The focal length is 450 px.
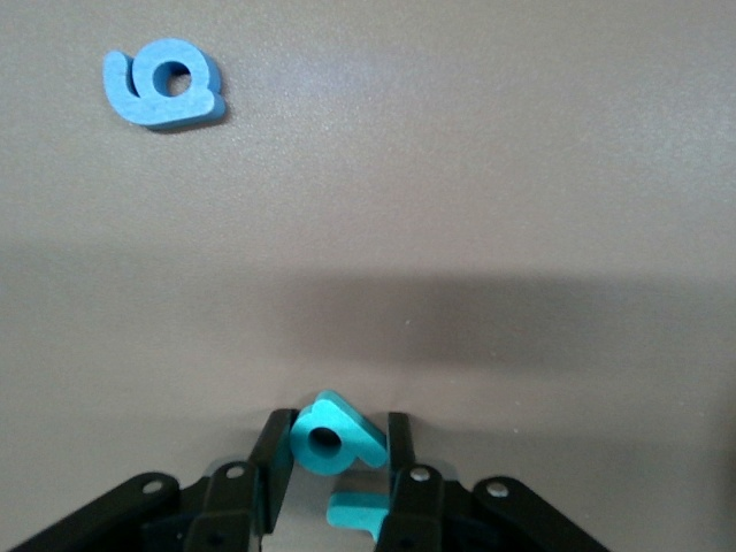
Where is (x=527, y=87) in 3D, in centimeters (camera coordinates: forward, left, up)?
(13.9, -4.9, 6.0)

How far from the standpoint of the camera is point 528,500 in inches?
4.11

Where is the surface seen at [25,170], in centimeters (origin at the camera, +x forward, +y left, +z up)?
(14.8, 11.6, 3.6)

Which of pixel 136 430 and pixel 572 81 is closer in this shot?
pixel 572 81

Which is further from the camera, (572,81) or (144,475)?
(572,81)

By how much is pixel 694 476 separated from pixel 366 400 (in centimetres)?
12.0

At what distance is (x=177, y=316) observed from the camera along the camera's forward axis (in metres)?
0.154

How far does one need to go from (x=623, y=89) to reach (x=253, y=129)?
0.118m

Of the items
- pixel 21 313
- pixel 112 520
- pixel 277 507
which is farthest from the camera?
pixel 21 313

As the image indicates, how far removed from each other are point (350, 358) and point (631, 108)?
0.400 ft

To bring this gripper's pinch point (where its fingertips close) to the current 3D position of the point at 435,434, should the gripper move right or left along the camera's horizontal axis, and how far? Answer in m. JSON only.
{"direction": "right", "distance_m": 0.034}

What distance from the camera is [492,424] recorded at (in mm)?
156

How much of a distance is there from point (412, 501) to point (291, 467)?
0.230 feet

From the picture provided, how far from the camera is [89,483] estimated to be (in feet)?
0.539

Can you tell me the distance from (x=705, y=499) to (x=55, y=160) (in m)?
0.254

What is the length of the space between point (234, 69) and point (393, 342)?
10.3 centimetres

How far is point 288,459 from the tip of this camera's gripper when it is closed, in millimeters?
21

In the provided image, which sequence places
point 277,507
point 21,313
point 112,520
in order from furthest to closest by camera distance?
point 21,313 > point 277,507 > point 112,520

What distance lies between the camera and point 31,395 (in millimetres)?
160

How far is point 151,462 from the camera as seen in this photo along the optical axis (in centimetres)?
16.2

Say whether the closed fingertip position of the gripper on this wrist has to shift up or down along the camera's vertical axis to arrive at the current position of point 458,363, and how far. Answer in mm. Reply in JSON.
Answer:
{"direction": "up", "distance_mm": 30}

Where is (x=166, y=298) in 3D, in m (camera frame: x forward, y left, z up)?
(0.153, 0.071, -0.007)

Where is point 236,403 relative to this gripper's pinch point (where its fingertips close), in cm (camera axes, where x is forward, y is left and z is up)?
(-0.6, 3.7, 1.5)

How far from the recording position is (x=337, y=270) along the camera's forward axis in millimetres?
150

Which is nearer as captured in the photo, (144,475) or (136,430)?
(144,475)

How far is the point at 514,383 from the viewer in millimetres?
154

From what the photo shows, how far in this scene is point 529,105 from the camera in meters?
0.140
